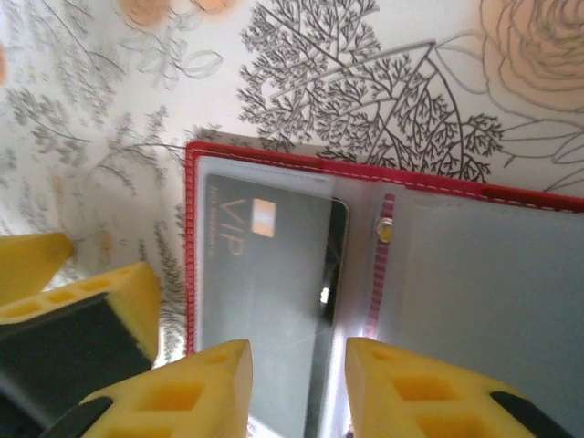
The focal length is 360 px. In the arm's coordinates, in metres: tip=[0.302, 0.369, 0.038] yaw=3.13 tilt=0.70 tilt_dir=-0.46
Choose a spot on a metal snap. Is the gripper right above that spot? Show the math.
Metal snap: pixel (383, 233)
Going straight down, the gripper lands at: (335, 327)
Offset right in the image: about 0.014 m
Offset up in the image: about 0.030 m
Image right, in the arm's axes = (cos(yaw), sin(yaw)) = (cos(3.13), sin(3.13)) = (-1.000, 0.012)
Image up, in the arm's axes = (-sin(yaw), cos(yaw)) = (-0.012, -1.000)
Move = offset right * image right + offset up * image up = 0.014 * (-1.000, 0.012) + 0.030 * (-0.012, -1.000) = (-0.014, -0.030) m
New position = tip + move = (0.302, 0.369) + (-0.014, -0.030) = (0.288, 0.339) m
Distance to move = sqrt((-0.014)^2 + (-0.030)^2) = 0.033 m
Lined up (within 0.02 m)? 0.033 >= 0.02, so no
